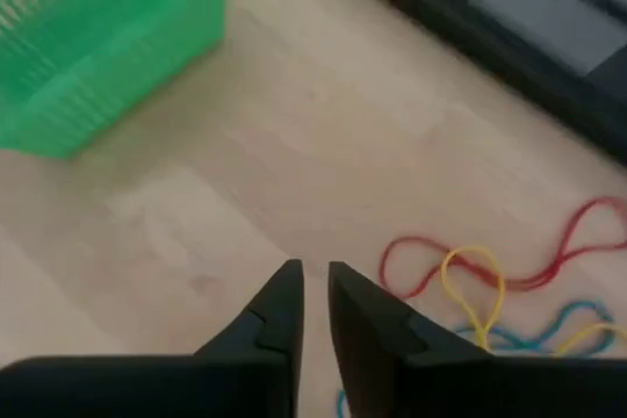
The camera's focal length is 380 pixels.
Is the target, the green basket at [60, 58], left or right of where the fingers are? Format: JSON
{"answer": "left"}
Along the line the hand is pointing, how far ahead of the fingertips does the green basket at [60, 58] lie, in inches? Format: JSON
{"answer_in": 5.8}
